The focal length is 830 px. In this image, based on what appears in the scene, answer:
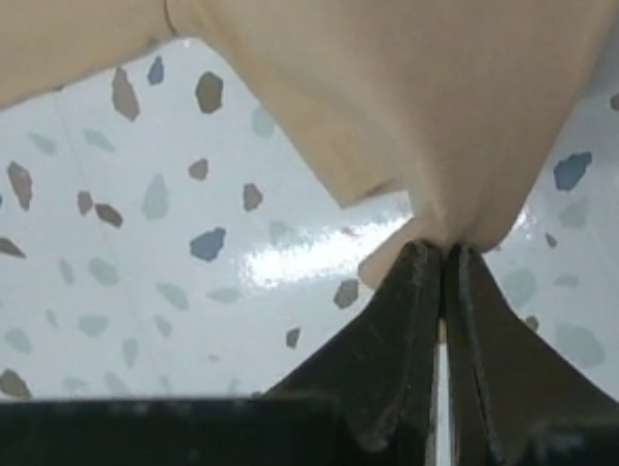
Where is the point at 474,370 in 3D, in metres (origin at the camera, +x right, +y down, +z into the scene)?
(0.018, 0.015, 0.089)

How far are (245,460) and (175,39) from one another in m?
0.30

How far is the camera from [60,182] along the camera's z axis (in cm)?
36.5

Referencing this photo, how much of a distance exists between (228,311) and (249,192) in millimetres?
52

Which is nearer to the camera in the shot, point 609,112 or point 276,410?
point 276,410

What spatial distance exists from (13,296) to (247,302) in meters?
0.12

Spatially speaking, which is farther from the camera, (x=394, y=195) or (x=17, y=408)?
(x=394, y=195)

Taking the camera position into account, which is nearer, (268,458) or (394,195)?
(268,458)

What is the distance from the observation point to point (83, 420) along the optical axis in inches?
1.44

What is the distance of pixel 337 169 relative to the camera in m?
0.29

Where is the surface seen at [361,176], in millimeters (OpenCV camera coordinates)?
(18, -20, 288)

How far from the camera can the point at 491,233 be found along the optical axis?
0.526 ft

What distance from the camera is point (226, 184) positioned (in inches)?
12.83

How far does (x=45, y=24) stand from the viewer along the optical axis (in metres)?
0.34

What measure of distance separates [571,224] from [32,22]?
226 millimetres

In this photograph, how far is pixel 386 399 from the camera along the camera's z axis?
0.08 meters

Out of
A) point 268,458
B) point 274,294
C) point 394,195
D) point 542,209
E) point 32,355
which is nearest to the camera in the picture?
point 268,458

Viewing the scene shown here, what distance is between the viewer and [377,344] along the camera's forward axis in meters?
0.10

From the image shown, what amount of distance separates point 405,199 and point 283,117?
5.2 cm

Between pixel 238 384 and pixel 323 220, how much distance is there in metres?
0.09

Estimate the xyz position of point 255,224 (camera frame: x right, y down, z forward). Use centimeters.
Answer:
(-2.0, -0.4, 32.6)

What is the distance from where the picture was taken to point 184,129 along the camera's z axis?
12.87 inches

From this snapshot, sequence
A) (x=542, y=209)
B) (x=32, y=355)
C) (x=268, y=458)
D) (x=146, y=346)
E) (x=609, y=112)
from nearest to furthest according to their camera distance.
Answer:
(x=268, y=458), (x=609, y=112), (x=542, y=209), (x=146, y=346), (x=32, y=355)
